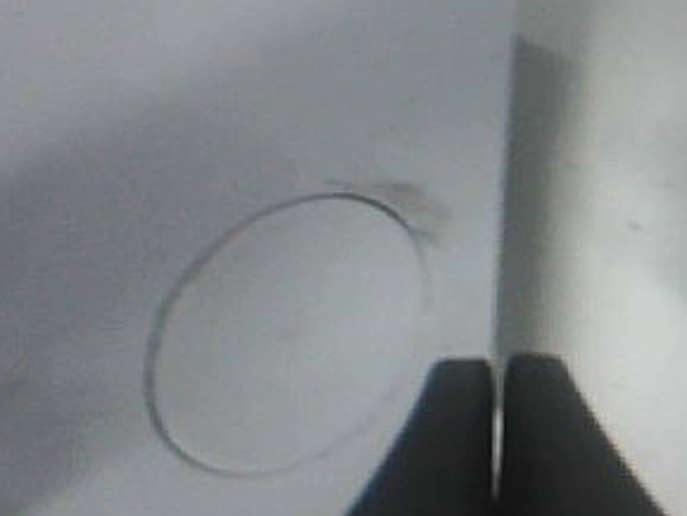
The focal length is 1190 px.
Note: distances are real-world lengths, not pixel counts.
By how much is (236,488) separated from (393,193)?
0.04m

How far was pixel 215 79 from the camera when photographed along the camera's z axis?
0.12 meters

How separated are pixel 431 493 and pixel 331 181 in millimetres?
51

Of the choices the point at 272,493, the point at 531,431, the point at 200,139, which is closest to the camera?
the point at 531,431

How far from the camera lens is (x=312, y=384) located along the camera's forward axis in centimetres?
14.5

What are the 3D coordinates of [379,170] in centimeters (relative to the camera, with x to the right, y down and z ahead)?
(0.4, -1.0, 13.7)

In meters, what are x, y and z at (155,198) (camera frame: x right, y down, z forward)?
(-0.019, -0.006, 0.124)

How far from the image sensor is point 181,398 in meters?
0.14

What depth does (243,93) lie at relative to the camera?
0.12 metres

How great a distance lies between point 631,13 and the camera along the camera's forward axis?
5.59 inches

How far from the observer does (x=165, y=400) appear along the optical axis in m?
0.14

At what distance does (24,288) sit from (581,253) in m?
0.08

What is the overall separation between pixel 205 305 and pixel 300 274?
0.037 feet

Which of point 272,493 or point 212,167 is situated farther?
point 272,493

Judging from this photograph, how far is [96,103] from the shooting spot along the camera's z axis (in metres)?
0.12

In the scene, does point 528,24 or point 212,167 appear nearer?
point 212,167

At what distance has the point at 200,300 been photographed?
0.433ft

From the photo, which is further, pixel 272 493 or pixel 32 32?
pixel 272 493

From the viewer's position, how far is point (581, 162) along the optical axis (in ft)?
0.52

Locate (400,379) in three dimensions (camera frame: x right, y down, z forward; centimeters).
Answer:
(0.7, 1.5, 15.2)

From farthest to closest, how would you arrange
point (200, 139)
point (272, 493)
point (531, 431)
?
point (272, 493), point (200, 139), point (531, 431)

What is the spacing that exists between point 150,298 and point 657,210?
6.3cm
